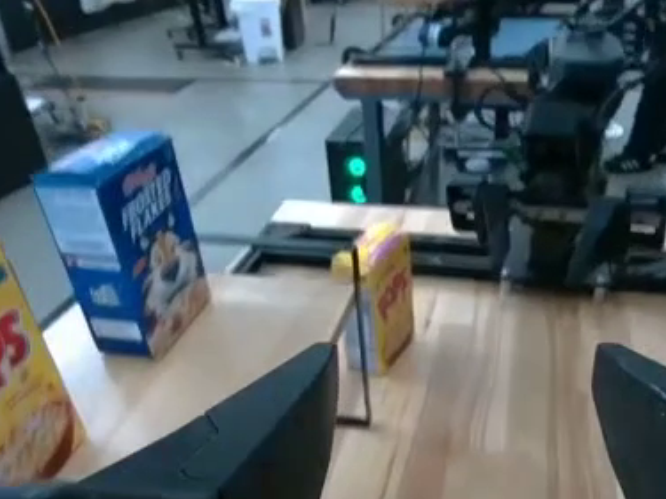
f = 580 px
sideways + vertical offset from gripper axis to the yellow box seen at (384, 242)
The sideways and vertical offset from the gripper's axis to the yellow box seen at (384, 242) is 4.5 cm left and 9.9 cm down.
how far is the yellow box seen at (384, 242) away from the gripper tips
The straight-line distance between the gripper tips and the yellow box seen at (384, 242) is 42.0 cm.
